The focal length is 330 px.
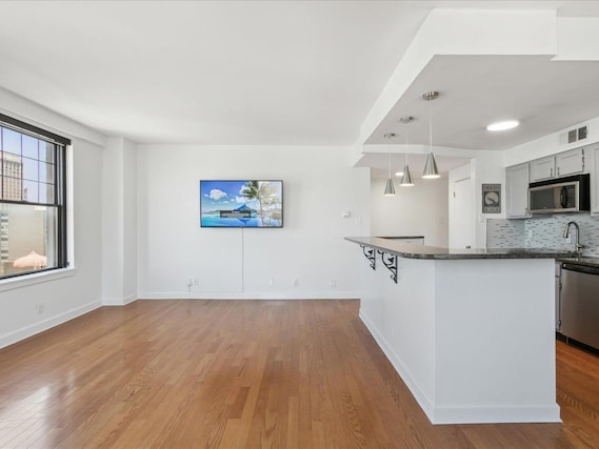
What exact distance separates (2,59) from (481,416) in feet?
14.7

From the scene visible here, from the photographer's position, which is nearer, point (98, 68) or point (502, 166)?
point (98, 68)

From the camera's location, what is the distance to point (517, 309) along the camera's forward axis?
6.92 ft

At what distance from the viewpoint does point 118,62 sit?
278 centimetres

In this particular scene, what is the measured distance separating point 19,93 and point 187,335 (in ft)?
10.1

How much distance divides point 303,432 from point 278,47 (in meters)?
2.64

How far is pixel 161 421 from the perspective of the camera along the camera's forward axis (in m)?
2.17

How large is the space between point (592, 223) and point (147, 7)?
474 cm

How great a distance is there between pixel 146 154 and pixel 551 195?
231 inches

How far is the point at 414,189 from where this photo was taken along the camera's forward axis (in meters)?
7.84

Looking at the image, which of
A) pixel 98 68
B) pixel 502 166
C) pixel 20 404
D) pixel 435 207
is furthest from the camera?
pixel 435 207

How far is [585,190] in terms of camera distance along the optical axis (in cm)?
334

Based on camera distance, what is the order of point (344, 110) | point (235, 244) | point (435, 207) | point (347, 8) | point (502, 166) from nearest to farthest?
point (347, 8), point (344, 110), point (502, 166), point (235, 244), point (435, 207)

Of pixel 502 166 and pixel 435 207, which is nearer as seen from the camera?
pixel 502 166

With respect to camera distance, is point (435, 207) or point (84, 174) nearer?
point (84, 174)

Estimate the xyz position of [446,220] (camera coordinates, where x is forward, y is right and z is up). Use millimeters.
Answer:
(7932, 3598, 104)

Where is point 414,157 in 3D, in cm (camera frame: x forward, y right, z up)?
(462, 163, 95)

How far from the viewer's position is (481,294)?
211cm

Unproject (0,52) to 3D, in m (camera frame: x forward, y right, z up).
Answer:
(2.69, -2.34, 1.35)

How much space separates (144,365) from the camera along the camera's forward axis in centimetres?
303

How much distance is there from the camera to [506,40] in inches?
77.1

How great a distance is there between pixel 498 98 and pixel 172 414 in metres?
3.42

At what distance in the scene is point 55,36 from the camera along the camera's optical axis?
2.43 m
